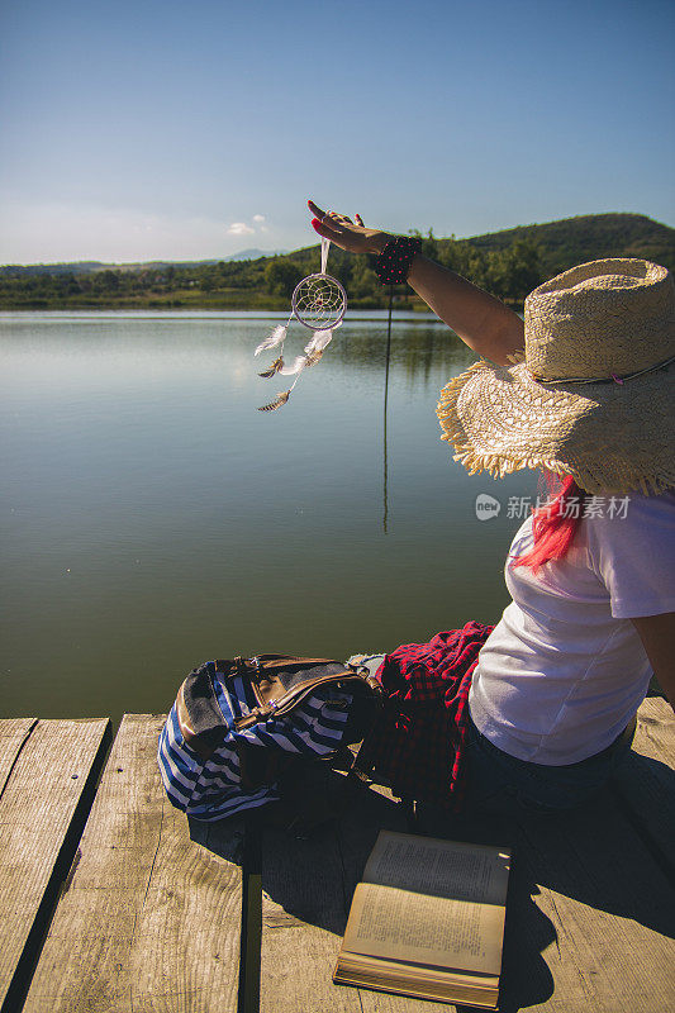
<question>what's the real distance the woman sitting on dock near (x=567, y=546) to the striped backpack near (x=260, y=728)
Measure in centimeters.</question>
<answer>54.6 cm</answer>
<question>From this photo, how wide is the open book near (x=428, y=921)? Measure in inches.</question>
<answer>9.6 in</answer>
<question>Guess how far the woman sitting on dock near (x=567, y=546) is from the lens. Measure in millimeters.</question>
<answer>1158 mm</answer>
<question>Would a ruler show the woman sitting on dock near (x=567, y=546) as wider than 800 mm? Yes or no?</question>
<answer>No</answer>
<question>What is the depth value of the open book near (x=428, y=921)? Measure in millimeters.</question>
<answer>1172 mm</answer>
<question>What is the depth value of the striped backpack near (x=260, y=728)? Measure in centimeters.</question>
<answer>130.0 cm</answer>
